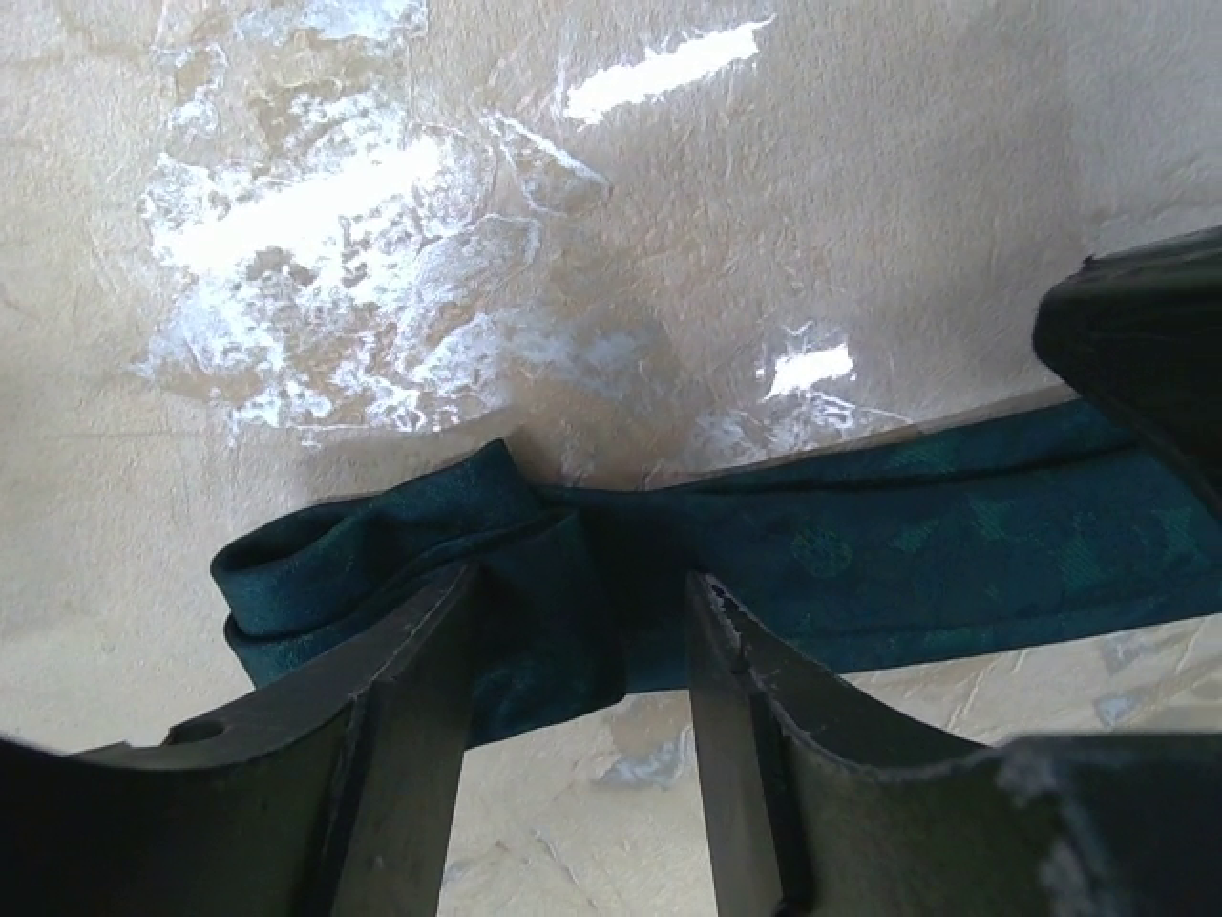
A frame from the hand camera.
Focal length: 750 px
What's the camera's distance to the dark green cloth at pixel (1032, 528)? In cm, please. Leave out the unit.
14.9
